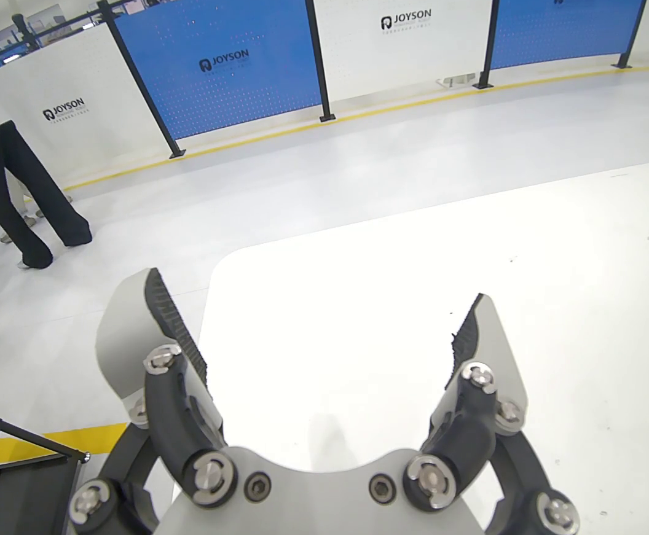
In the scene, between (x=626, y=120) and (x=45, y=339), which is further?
(x=626, y=120)

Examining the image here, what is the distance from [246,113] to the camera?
2.53 m

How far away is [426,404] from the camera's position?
0.836 feet

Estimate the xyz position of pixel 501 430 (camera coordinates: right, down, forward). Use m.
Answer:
(0.049, 0.045, 0.078)

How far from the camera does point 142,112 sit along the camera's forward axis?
2.42 metres

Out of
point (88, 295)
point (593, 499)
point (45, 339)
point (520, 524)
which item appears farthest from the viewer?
point (88, 295)

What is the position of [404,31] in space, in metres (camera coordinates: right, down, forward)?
(0.592, -1.745, 2.192)

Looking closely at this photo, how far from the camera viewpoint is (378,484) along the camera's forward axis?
5.9cm

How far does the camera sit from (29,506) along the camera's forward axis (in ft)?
2.81

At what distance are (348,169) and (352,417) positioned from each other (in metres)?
1.86

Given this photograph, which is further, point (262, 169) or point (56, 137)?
point (56, 137)

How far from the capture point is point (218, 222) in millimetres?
1771

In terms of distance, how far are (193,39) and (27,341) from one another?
2264mm

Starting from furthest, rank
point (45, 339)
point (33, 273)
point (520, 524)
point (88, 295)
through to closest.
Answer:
point (33, 273) > point (88, 295) > point (45, 339) > point (520, 524)

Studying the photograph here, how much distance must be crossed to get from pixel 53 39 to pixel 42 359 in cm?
242.5

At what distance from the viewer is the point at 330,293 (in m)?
0.36

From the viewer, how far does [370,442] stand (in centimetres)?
24.0

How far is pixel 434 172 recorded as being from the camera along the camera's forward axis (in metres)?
1.76

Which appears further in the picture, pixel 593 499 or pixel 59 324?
pixel 59 324

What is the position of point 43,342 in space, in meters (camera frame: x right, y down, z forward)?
(-1.400, 0.368, 1.345)

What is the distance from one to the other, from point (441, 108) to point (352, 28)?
89.1 centimetres

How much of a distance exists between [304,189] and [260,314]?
5.286 ft

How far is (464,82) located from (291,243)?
2854 millimetres
